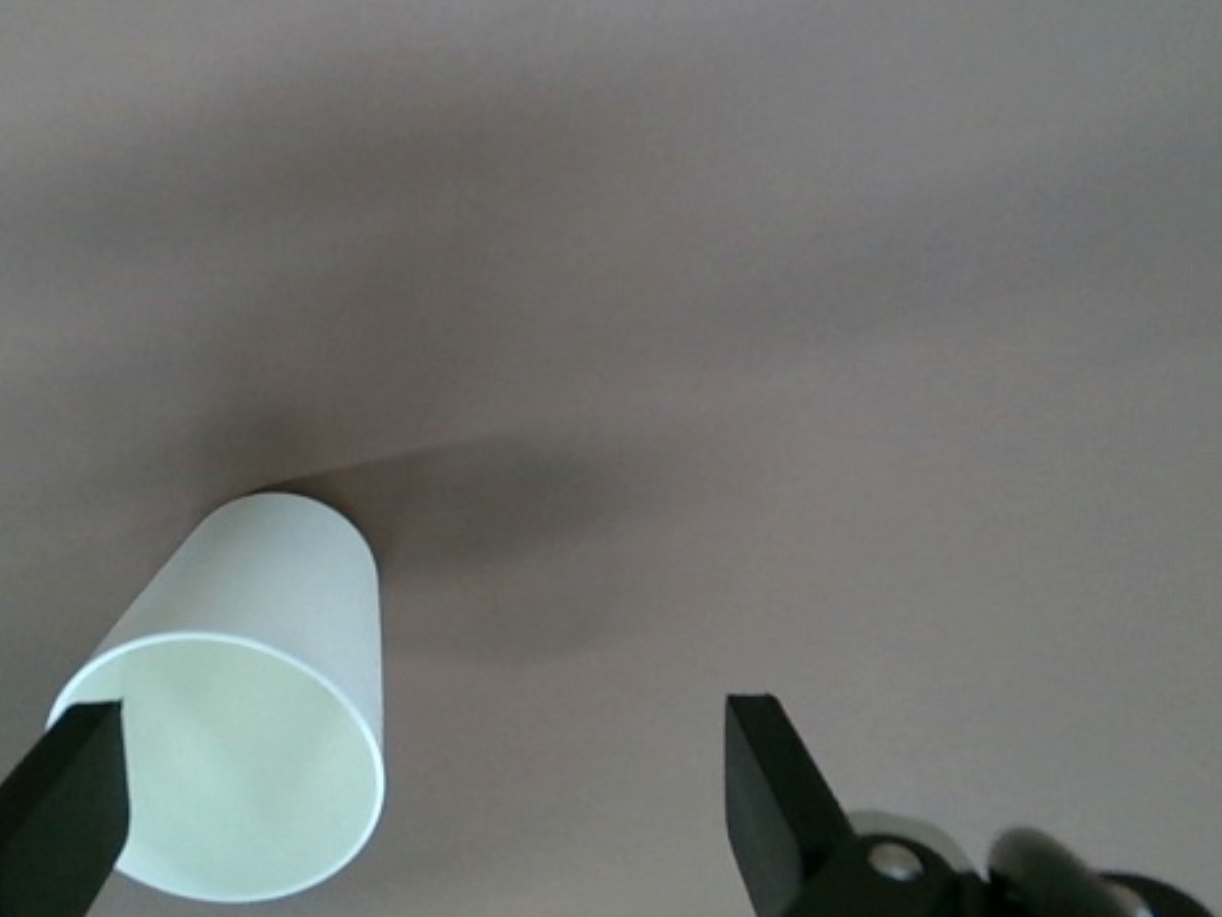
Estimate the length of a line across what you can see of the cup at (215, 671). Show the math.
Real span ~ 9.3 cm
Opposite edges: (210, 517), (223, 898)
Span in pixels = sqrt((223 - 210)**2 + (898 - 517)**2) = 381 px
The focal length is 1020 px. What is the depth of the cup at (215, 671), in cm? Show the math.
Distance = focal length * real span / span in pixels = 1020 * 9.3 / 381 = 24.9 cm
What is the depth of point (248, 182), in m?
0.260
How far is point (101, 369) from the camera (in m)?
0.278
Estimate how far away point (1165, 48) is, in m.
0.249
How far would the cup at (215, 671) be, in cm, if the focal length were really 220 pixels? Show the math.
Distance = focal length * real span / span in pixels = 220 * 9.3 / 381 = 5.4 cm
